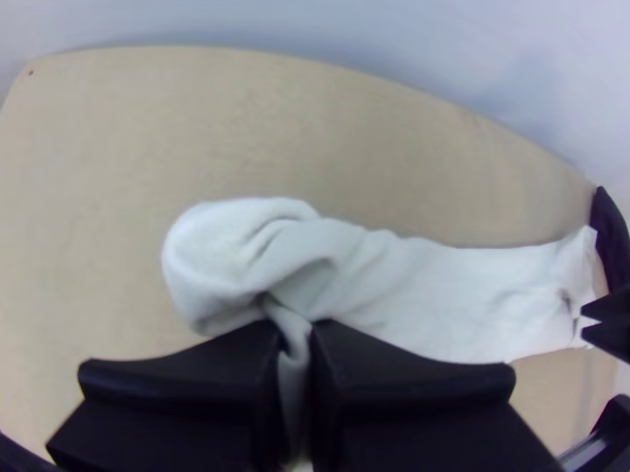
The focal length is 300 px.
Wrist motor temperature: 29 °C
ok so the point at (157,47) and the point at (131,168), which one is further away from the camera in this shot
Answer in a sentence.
The point at (157,47) sits farther back.
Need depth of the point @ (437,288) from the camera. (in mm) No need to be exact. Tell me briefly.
262 mm.
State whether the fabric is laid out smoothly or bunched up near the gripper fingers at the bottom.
Bunched up
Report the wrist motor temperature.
The wrist motor temperature is 29 °C.
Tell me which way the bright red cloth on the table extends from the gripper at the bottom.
The cloth is white, not red, and it extends to the right.
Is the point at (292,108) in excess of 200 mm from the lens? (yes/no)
Yes.
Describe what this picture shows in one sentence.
A black two-fingered gripper is at a crumpled white cloth lying on a light tan surface, with part of another black gripper at the right edge.
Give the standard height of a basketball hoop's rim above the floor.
10 feet (about 3.05 m)
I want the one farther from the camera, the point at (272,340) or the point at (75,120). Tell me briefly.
the point at (75,120)
